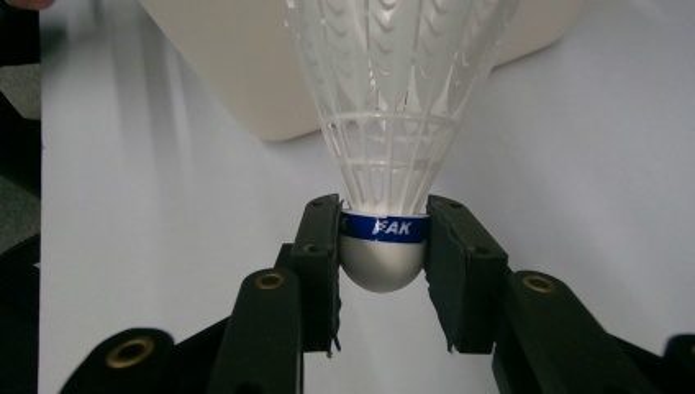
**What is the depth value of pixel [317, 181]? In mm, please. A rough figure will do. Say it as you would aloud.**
two hundred thirty-seven millimetres

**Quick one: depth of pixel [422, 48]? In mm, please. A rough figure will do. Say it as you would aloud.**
seventy-two millimetres

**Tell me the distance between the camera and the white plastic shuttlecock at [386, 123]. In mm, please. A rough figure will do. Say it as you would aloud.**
seventy-nine millimetres

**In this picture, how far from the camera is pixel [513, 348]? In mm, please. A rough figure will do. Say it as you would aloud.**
sixty-five millimetres

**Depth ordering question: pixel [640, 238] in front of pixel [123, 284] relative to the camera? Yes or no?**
yes

